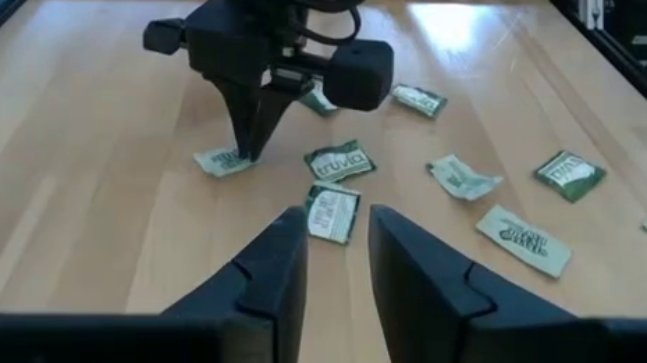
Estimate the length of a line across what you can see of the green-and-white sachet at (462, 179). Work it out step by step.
True size ≈ 5.0 cm
Edges: (429, 164), (487, 191)
Apparent size = √((487 − 429)² + (191 − 164)²) = 64 px
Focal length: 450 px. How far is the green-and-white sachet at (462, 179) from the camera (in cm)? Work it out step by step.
Depth = focal length × true size ÷ apparent size = 450 × 5.0 ÷ 64 = 35.2 cm
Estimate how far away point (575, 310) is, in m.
0.281
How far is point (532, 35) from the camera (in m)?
0.558
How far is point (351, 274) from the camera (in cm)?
29.7
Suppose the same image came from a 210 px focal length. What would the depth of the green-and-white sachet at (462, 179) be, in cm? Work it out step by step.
Depth = focal length × true size ÷ apparent size = 210 × 5.0 ÷ 64 = 16.4 cm
